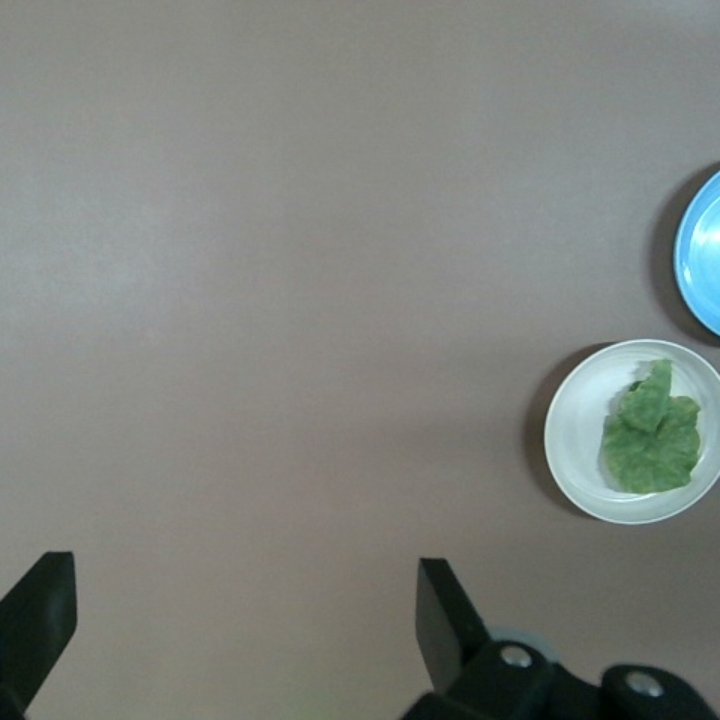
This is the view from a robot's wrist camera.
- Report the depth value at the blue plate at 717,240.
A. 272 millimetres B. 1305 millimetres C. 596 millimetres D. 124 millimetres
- C.
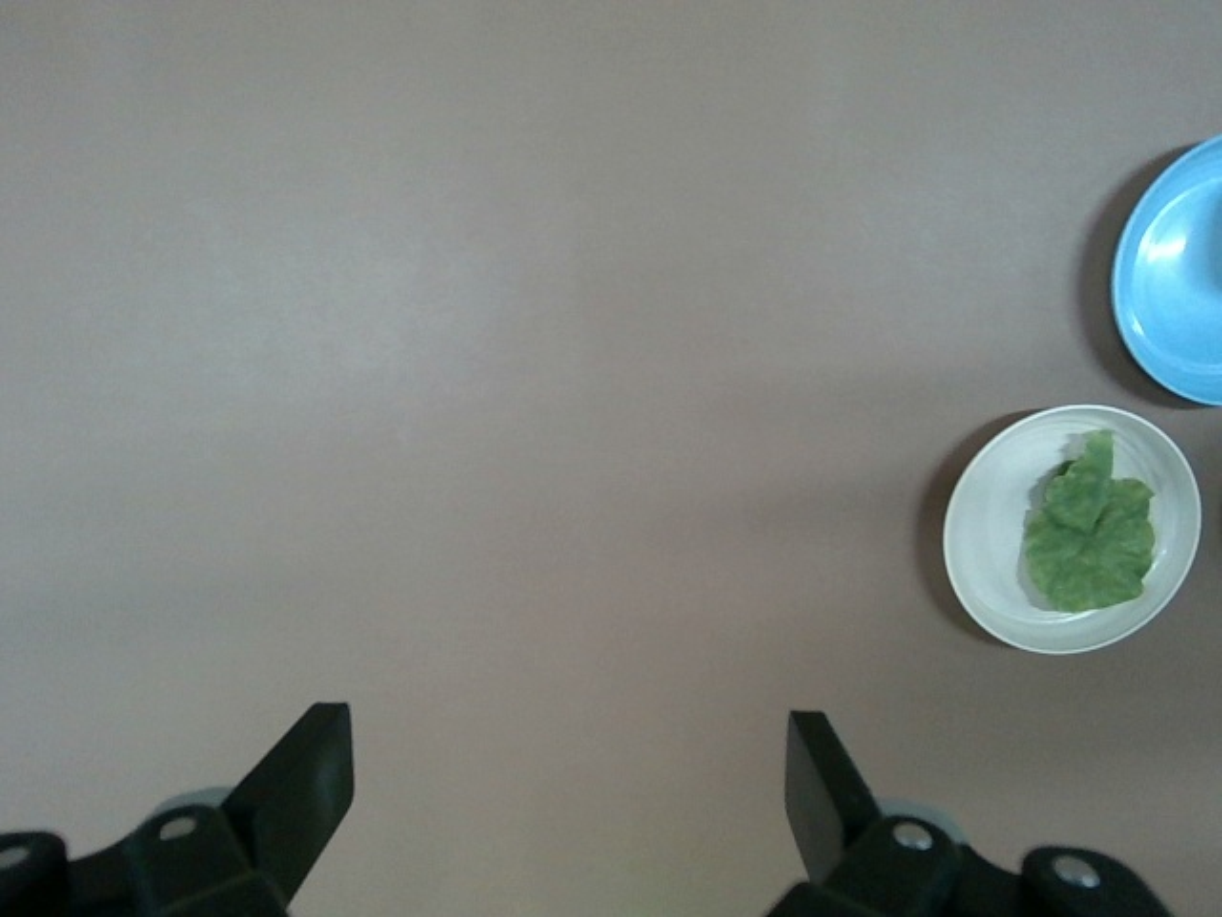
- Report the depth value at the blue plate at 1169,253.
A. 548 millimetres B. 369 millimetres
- A.
